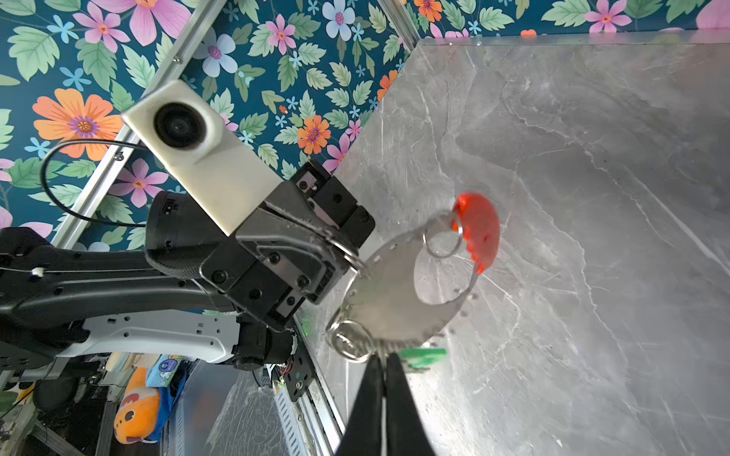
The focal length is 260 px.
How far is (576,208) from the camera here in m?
0.338

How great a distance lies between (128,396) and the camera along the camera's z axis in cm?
72.3

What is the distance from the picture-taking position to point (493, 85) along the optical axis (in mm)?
497

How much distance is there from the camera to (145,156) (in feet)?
1.797

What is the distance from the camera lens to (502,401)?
1.021 feet

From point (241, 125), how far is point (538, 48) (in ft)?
2.134

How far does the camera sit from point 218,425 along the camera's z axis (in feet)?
2.006

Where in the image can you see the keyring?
(389, 304)

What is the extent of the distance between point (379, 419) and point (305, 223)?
0.080 m

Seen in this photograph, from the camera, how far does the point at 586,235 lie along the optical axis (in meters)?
0.321

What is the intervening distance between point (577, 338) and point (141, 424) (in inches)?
40.37

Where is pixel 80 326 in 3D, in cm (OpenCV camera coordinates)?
(-34.6, 11.4, 29.3)

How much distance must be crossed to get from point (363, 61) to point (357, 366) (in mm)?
716

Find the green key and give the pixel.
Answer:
(422,354)

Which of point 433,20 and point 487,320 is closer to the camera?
point 487,320

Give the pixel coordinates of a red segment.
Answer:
(478, 231)

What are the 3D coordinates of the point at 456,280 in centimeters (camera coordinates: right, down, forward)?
(11.5, 8.8, 40.0)

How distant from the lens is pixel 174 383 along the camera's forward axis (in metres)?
0.772

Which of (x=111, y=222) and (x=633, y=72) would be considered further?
(x=111, y=222)

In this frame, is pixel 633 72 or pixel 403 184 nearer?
pixel 633 72
